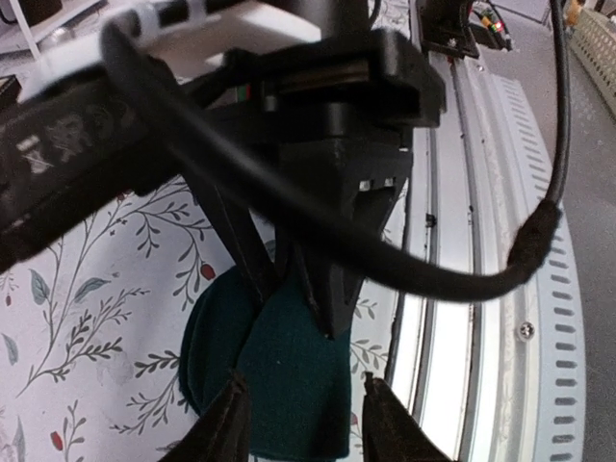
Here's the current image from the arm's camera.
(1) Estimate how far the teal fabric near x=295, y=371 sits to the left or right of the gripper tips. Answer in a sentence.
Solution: My estimate is 0.4 centimetres to the left.
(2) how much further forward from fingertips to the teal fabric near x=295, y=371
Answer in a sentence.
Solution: That'd be 1.5 centimetres.
